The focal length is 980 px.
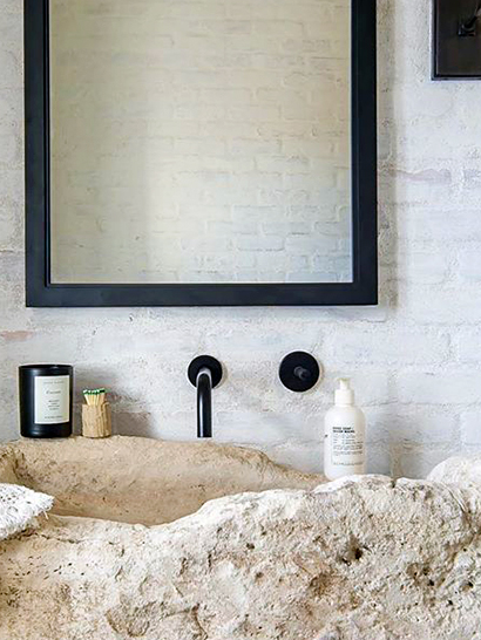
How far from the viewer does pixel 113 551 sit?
3.42ft

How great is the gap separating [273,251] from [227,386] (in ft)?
0.78

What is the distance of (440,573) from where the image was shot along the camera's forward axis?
1.04 metres

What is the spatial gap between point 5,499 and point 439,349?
2.81 ft

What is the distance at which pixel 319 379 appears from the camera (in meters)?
1.66

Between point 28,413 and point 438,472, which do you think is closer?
point 438,472

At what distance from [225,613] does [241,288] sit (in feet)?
2.34

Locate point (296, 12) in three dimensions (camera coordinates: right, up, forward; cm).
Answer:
(9, 50, 167)

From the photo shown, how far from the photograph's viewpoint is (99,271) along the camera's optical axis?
1.63 m

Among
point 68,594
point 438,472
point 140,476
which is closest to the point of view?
point 68,594

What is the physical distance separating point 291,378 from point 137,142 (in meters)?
0.46

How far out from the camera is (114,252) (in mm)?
1631

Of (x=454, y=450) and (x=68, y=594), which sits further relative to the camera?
(x=454, y=450)

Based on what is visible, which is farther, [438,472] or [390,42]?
[390,42]

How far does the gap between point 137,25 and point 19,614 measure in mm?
1017

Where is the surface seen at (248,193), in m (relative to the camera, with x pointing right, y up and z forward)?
(0.01, 0.20, 1.65)

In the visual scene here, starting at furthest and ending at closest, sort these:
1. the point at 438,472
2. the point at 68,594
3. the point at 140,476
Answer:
1. the point at 140,476
2. the point at 438,472
3. the point at 68,594

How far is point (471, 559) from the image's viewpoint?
1050 millimetres

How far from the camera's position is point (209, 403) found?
5.28 ft

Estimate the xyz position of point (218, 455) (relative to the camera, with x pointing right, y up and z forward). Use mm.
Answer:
(-34, -212, 1510)

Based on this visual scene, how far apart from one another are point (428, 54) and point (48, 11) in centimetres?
63

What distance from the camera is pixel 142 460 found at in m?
1.50

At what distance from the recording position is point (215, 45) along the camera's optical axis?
1668mm
